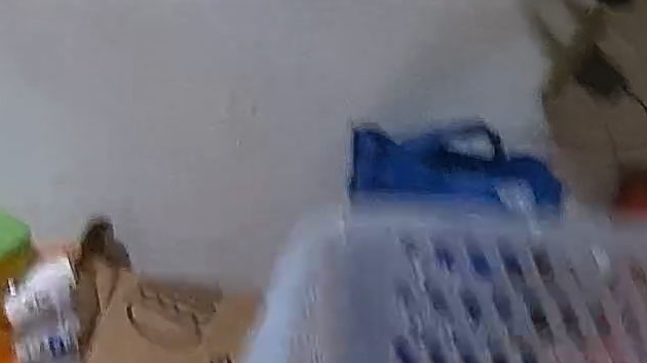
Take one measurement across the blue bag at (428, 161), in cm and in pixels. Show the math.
Real span ≈ 25.8 cm
Edges: (351, 155), (551, 171)
Span in the image = sqrt((551 - 351)^2 + (171 - 155)^2) = 201 px
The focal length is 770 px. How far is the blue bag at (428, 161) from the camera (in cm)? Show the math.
Distance = focal length * real span / span in the image = 770 * 25.8 / 201 = 98.8 cm
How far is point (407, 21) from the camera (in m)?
0.948
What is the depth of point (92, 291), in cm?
96.5
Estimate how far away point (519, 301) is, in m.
0.376
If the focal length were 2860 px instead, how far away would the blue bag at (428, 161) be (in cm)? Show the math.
Distance = focal length * real span / span in the image = 2860 * 25.8 / 201 = 367.1 cm
